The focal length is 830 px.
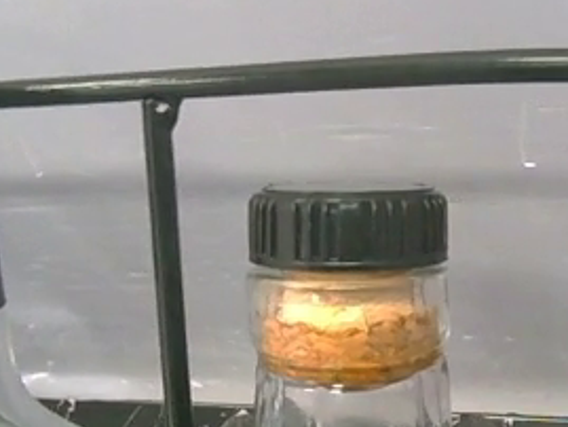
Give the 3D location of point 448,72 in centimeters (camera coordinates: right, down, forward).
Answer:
(2.6, -2.1, 13.0)

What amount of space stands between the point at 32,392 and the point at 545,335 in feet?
0.779

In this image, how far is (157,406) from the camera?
14.26 inches

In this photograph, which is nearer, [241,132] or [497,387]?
[241,132]

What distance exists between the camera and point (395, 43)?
0.664 ft

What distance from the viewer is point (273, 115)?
0.231m

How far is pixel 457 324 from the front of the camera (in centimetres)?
28.4

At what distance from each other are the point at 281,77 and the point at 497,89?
0.084 metres

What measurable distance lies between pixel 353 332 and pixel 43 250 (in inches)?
8.63

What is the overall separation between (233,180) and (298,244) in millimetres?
144

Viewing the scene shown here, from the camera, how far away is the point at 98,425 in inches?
14.36

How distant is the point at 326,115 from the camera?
0.227 m

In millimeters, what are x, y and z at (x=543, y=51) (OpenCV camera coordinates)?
(39, -24, 124)

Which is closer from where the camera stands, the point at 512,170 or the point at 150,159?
the point at 150,159

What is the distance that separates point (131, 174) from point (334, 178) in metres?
0.065

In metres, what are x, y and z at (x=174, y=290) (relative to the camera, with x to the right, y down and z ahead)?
(-0.020, 0.014, 0.155)

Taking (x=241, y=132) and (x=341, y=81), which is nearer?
(x=341, y=81)

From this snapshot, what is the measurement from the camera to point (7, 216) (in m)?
0.298

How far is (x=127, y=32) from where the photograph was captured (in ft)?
0.723

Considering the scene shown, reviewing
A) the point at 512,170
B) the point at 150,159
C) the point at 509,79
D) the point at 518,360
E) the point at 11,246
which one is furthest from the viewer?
the point at 11,246

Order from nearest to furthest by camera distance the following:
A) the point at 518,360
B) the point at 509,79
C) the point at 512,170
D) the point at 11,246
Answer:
the point at 509,79, the point at 512,170, the point at 518,360, the point at 11,246

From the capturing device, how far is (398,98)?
0.710 ft

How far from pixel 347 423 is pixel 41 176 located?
7.37 inches
